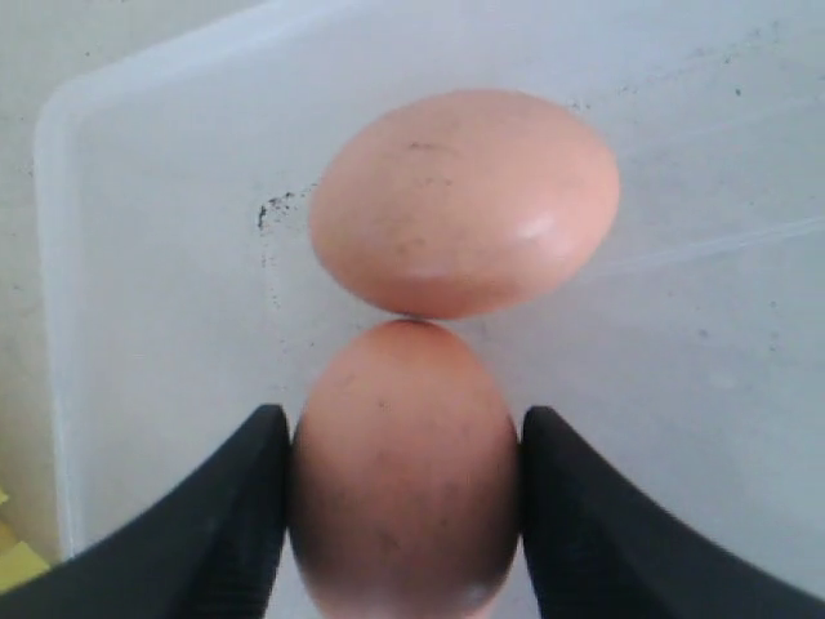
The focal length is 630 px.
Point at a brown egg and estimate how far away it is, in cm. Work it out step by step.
Position in the image: (405, 497)
Endpoints: (291, 470), (517, 470)
Span in the image = 517 − 291 = 226 px
Real span ≈ 3.7 cm
Depth = focal length × real span / span in the image = 630 × 3.7 / 226 = 10.3 cm
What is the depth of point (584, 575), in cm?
8.5
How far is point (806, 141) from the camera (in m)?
0.124
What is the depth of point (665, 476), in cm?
12.5
